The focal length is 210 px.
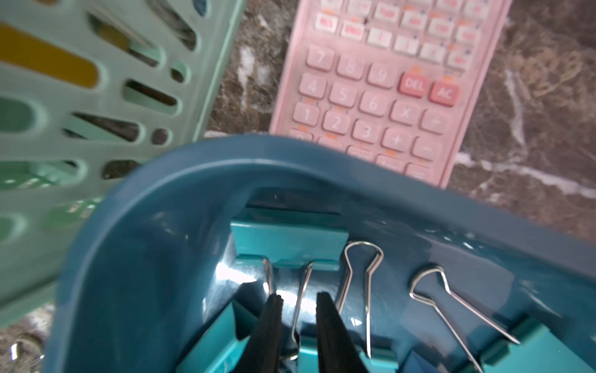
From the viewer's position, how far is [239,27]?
3.95 inches

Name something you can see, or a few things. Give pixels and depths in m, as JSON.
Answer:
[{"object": "teal binder clip", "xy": [287, 246], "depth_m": 0.097}, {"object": "pink calculator", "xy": [386, 81], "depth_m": 0.084}, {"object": "box wall", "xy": [226, 154], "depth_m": 0.042}]

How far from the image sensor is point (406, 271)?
10.8 centimetres

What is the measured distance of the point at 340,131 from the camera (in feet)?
0.288

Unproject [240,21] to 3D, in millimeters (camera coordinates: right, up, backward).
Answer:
(-26, 73, -100)

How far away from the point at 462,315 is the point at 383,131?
10.1cm

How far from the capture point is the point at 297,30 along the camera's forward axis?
85 millimetres

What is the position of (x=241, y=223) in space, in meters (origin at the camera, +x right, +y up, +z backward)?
(-0.024, -0.015, -0.092)

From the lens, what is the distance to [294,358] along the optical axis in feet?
0.375

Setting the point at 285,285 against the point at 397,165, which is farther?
the point at 285,285

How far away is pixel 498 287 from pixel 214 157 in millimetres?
146

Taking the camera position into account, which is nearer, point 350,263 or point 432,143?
point 432,143

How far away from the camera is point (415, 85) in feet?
0.276

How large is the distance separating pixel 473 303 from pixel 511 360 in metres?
0.029

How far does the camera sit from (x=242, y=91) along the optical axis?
10.4cm

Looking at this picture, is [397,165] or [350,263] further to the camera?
[350,263]

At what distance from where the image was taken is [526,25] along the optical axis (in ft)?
0.307

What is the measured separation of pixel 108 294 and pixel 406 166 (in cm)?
10.8
